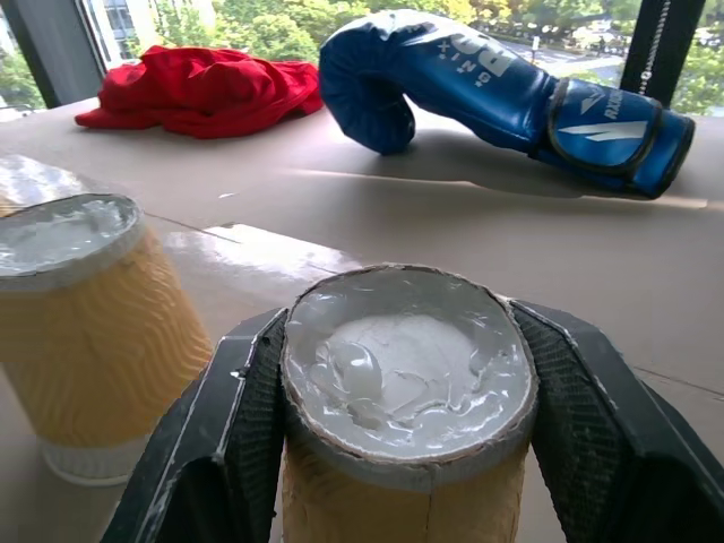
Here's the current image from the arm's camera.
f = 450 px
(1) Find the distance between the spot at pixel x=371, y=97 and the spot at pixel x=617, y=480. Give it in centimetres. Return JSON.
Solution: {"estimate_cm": 34.6}
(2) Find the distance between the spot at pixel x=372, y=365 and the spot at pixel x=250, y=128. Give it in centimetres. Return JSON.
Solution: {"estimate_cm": 44.0}
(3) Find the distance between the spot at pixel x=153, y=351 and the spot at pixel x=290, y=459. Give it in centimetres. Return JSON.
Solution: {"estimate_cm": 8.5}
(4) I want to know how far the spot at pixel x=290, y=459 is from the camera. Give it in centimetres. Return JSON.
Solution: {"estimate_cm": 8.3}
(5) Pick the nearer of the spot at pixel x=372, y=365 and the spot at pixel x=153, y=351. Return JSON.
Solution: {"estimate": "spot at pixel x=372, y=365"}
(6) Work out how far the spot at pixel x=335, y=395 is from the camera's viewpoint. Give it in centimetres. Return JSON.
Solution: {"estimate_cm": 8.0}
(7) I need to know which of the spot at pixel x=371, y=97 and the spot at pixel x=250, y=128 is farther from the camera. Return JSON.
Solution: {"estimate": "spot at pixel x=250, y=128"}
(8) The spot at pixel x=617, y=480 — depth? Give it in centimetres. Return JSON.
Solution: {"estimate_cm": 6.1}
